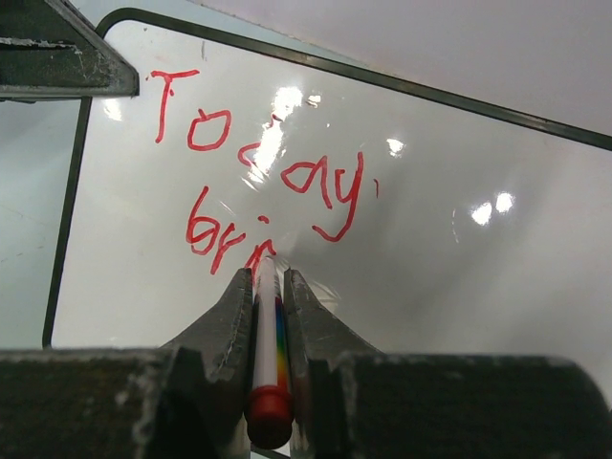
- how much farther is the surface at (453, 20) compared to the surface at (83, 337)
A rough figure will do.
- 25 cm
- Depth of the marker at (267, 325) from the viewer? A rough figure will do.
- 10 cm
- What is the true 3D distance from the surface at (592, 360) to the marker at (267, 325)? A rough figure will do.
- 17 cm
- Can you estimate how far the surface at (273, 98) is from the surface at (83, 337)? A rough figure will do.
- 17 cm
- Let me check the distance from the surface at (453, 20) to the surface at (601, 384). A rough figure will do.
- 42 cm
